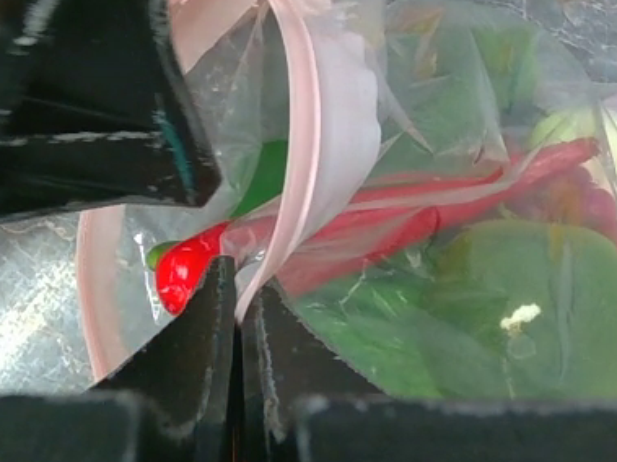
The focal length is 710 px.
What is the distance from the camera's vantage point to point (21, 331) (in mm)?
338

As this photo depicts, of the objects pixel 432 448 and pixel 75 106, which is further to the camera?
pixel 75 106

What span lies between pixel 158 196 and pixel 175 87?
38 millimetres

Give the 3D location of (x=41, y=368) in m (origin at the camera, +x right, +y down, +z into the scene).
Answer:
(-0.130, 0.067, 0.336)

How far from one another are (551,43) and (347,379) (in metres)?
0.318

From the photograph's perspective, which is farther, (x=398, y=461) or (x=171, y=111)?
(x=171, y=111)

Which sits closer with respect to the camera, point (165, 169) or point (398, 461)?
point (398, 461)

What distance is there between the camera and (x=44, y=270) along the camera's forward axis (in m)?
0.342

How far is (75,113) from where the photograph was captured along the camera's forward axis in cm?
15.2

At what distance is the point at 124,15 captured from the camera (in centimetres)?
13.8

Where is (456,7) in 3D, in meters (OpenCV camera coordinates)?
(0.075, -0.115, 0.361)

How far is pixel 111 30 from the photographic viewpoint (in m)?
0.140

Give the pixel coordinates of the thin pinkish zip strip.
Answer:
(303,124)

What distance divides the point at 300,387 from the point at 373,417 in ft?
0.161

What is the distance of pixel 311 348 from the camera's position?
96 millimetres

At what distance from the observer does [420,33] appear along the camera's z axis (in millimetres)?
347

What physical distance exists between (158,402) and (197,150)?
11.3cm

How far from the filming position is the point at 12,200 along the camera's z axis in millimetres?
155
